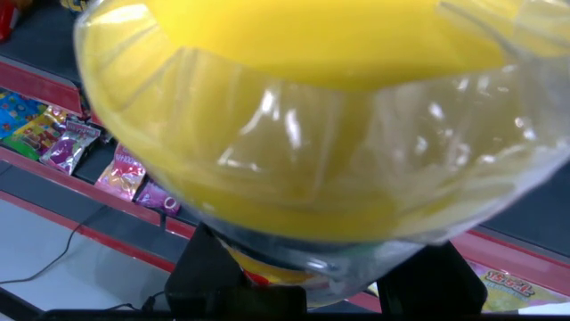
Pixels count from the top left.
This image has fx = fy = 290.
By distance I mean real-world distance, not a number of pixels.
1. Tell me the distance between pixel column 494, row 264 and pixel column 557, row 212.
About 99 mm
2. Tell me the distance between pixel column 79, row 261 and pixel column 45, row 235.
About 181 mm
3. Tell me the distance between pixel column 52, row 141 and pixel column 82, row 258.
About 518 mm
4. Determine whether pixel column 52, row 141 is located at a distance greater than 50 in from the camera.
No
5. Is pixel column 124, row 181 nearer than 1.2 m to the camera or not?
Yes
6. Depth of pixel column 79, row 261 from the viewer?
About 1091 mm
